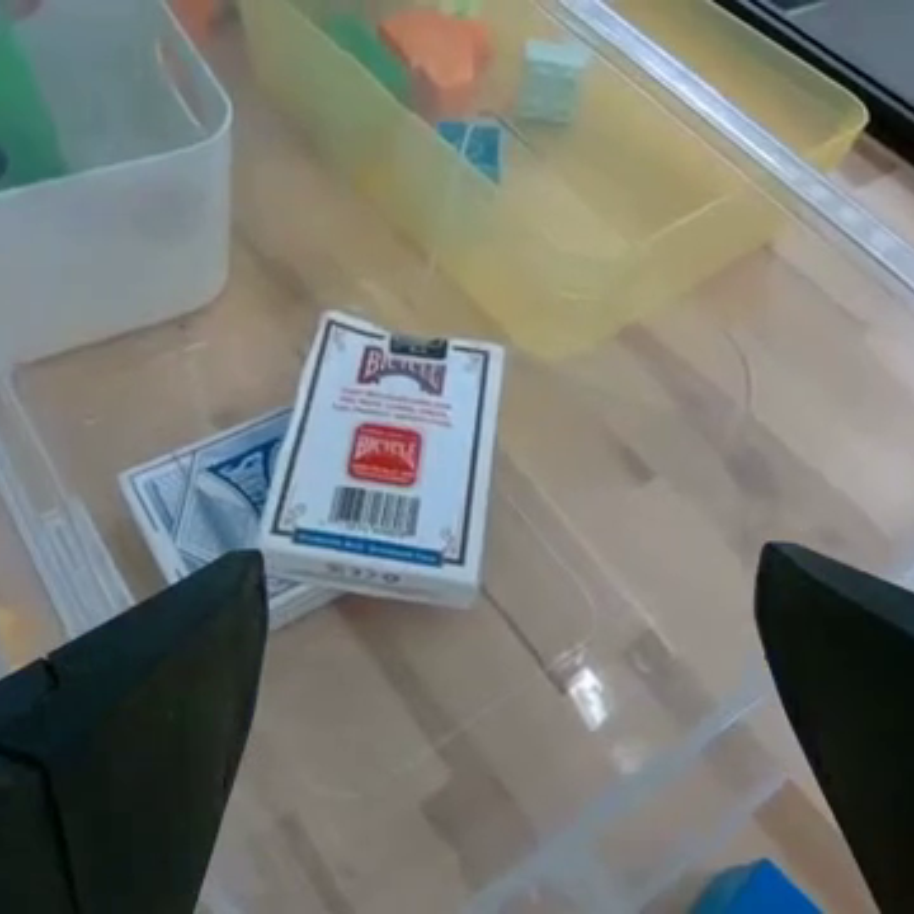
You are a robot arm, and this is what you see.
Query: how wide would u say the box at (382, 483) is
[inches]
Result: 2.5
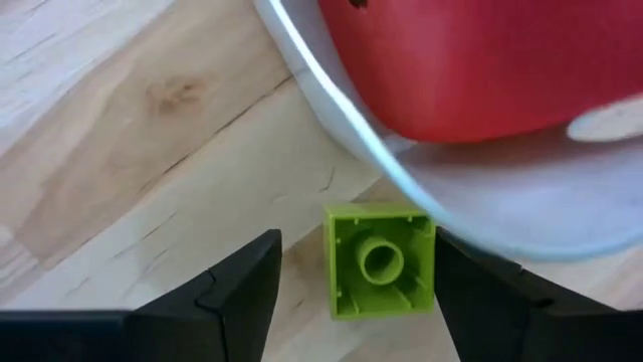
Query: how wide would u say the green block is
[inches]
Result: 1.3
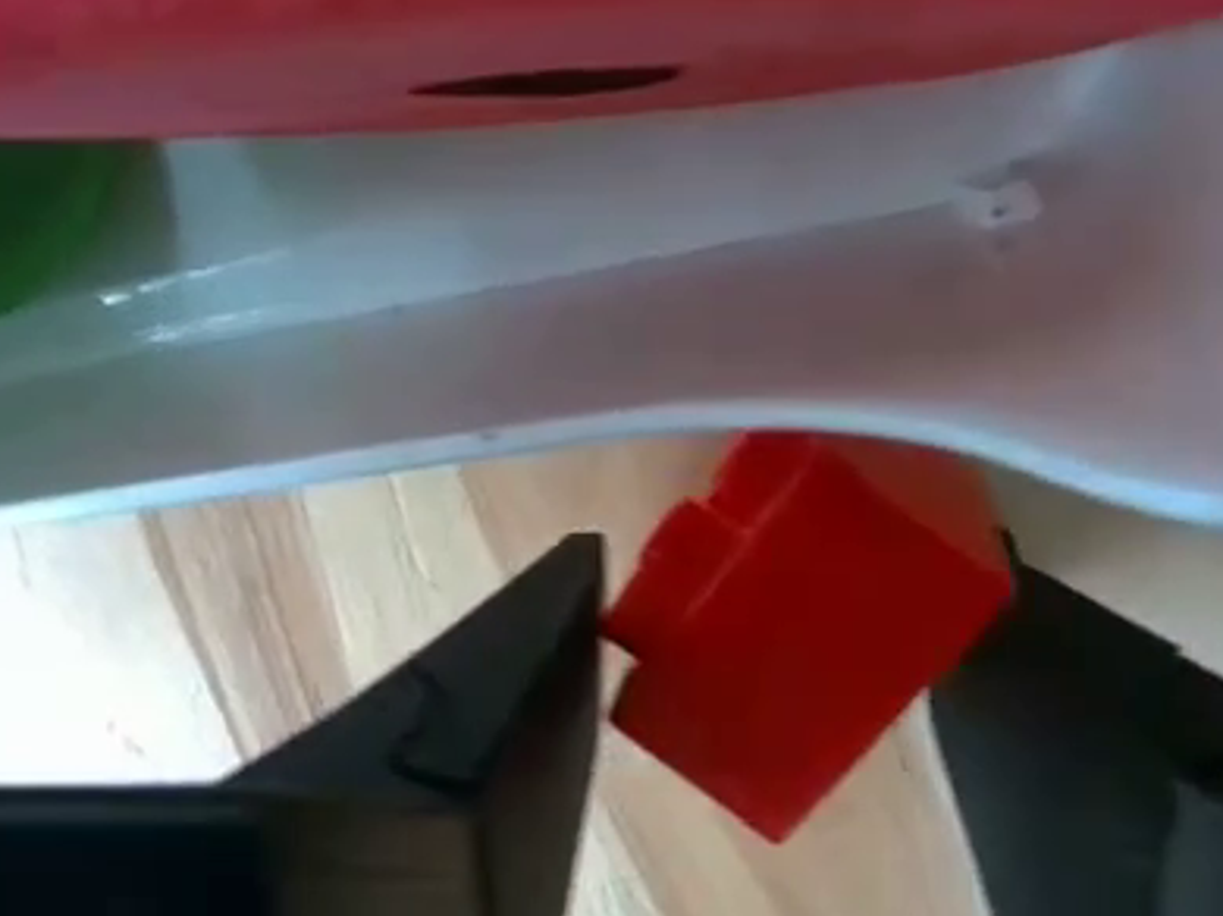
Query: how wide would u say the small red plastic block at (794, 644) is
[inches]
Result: 0.9
